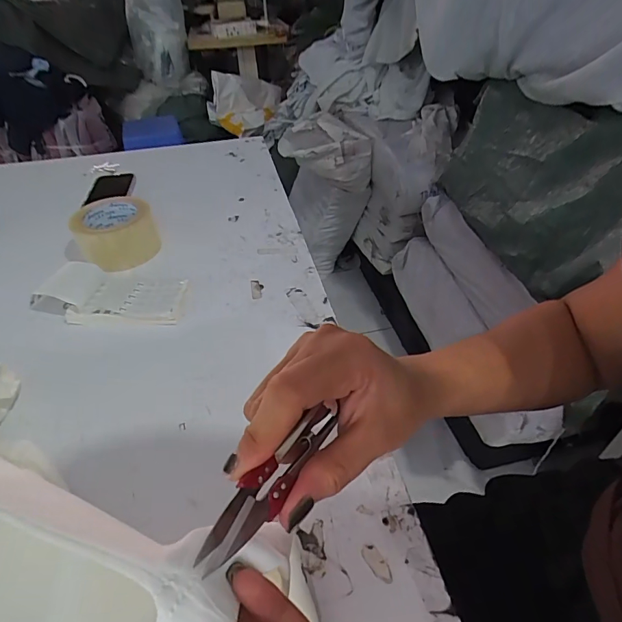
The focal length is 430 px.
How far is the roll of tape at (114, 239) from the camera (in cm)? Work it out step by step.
Edges: (78, 247), (155, 221)
Real size ≈ 12.1 cm
Size in the image = √((155 - 78)² + (247 - 221)²) = 81 px
Distance from the camera = focal length · real size / size in the image = 430 · 12.1 / 81 = 64.2 cm
